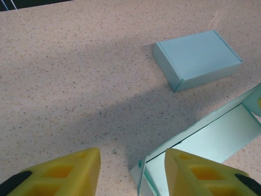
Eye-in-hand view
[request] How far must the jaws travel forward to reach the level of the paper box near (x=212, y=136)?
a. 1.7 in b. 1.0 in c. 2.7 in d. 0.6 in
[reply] c
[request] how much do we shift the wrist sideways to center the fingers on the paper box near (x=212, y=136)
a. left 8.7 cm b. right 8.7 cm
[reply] b
